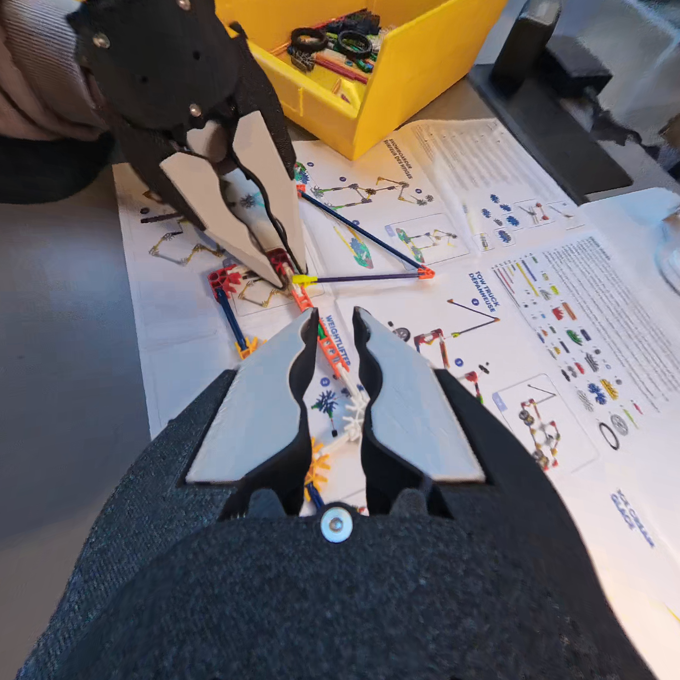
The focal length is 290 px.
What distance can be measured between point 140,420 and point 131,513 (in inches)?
5.95

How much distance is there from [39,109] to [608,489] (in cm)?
48.0

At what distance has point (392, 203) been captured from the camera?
0.278 meters

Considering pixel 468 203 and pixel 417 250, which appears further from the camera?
pixel 468 203

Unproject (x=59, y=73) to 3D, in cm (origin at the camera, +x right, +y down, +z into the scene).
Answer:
(-17.8, -16.9, 18.1)

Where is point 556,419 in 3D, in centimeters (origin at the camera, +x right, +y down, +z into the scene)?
(16.1, 5.9, 21.3)

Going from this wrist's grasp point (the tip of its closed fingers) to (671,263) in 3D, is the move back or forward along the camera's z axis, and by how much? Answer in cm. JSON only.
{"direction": "forward", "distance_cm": 13.0}

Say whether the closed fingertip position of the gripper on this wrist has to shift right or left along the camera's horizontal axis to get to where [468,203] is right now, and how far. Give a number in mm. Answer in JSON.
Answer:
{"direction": "right", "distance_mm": 130}

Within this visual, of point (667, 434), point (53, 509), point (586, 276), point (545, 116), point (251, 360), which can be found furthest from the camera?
point (545, 116)

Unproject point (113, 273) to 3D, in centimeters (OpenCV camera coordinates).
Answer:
(-17.1, -5.1, 21.6)

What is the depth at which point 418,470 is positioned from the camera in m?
0.065

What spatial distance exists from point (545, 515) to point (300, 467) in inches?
2.11

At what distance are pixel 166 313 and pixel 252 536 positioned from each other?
0.202 m

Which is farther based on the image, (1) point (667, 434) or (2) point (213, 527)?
(1) point (667, 434)

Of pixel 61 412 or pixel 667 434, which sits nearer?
pixel 61 412

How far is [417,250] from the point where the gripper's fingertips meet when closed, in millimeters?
143

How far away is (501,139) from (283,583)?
45.2 centimetres

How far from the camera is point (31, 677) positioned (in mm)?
39

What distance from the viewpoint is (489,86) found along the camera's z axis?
0.384 m

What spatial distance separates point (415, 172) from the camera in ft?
0.981

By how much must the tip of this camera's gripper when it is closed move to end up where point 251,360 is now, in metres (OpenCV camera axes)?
(-0.030, 0.022, -0.054)

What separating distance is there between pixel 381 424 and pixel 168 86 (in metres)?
0.201

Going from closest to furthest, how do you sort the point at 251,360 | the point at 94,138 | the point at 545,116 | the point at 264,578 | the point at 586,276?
the point at 264,578 → the point at 251,360 → the point at 94,138 → the point at 586,276 → the point at 545,116

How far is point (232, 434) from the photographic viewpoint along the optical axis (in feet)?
0.238

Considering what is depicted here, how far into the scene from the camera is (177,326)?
207 millimetres

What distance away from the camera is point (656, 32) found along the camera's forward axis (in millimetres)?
2341

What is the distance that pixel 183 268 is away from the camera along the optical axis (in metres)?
0.225
